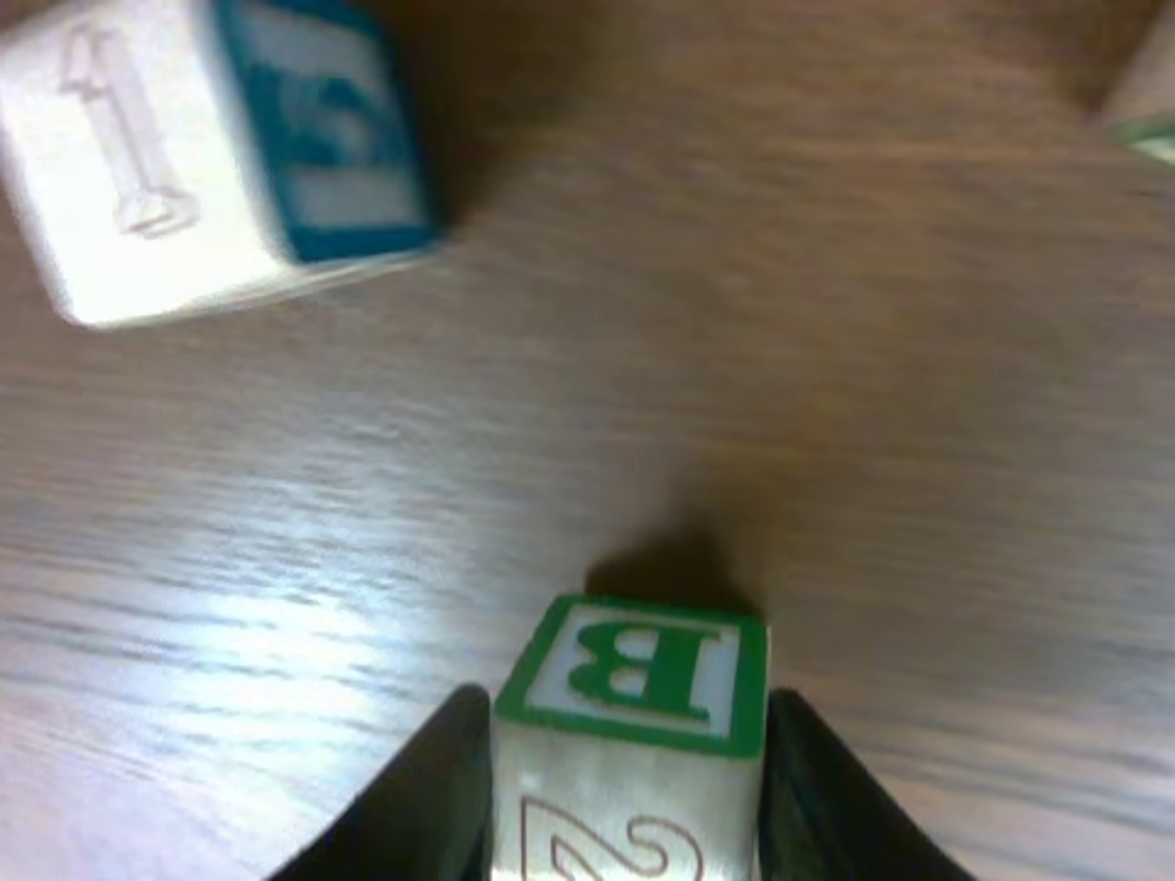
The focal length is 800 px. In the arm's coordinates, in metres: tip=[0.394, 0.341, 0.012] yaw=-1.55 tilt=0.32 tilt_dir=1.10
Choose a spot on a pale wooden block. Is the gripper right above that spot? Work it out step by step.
Pale wooden block: pixel (635, 696)
Where the gripper would land: (623, 729)
Offset right in the picture: about 0.003 m
Offset up in the picture: about 0.010 m
Picture right, in the arm's axes = (cos(yaw), sin(yaw)) = (cos(-1.55), sin(-1.55)) = (0.021, -1.000)
Picture up, in the arm's axes = (-sin(yaw), cos(yaw)) = (1.000, 0.021)
Move = offset right * picture right + offset up * picture up = 0.003 * (0.021, -1.000) + 0.010 * (1.000, 0.021) = (0.010, -0.003) m
Target = tip + move = (0.394, 0.341) + (0.010, -0.003) = (0.404, 0.338) m
Length of the move = sqrt(0.010^2 + (-0.003)^2) = 0.010 m
Lined up (within 0.02 m)? 0.010 < 0.02, so yes
